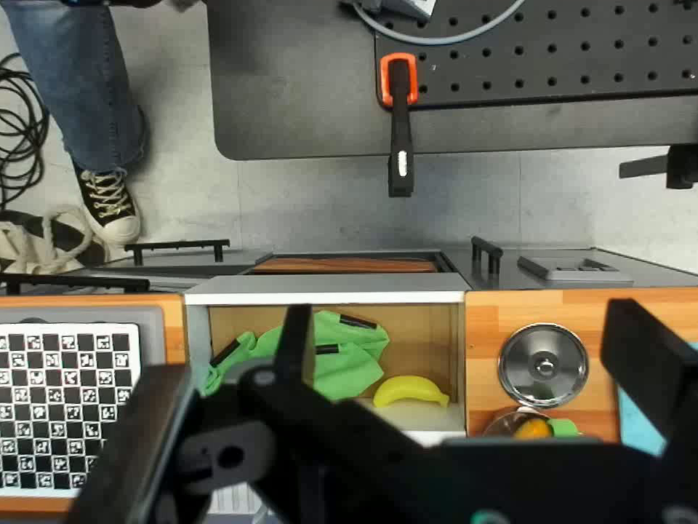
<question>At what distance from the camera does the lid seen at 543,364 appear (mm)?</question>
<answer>about 579 mm</answer>
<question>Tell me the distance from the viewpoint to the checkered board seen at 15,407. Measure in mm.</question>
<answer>about 622 mm</answer>
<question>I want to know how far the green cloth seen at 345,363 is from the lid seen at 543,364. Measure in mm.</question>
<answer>about 243 mm</answer>
